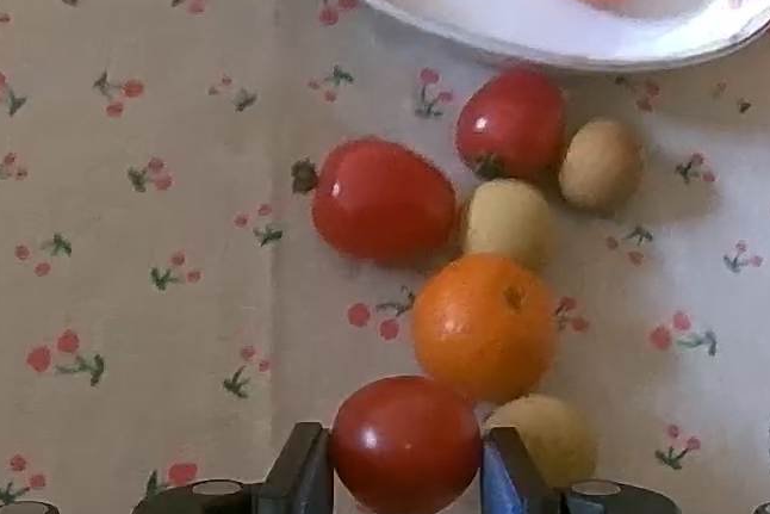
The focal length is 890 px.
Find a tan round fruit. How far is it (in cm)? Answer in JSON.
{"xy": [557, 435], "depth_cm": 18.7}
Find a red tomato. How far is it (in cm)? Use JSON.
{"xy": [404, 446], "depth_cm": 14.2}
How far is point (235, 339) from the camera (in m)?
0.212
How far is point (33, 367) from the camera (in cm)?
19.8
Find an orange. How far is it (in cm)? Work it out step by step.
Pixel: (484, 311)
Edges: (419, 292), (551, 358)
Apparent size = √((551 − 419)² + (358 − 292)²) = 148 px
Actual size ≈ 3.3 cm
Depth = focal length × actual size ÷ apparent size = 890 × 3.3 ÷ 148 = 19.8 cm
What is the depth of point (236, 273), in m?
0.221
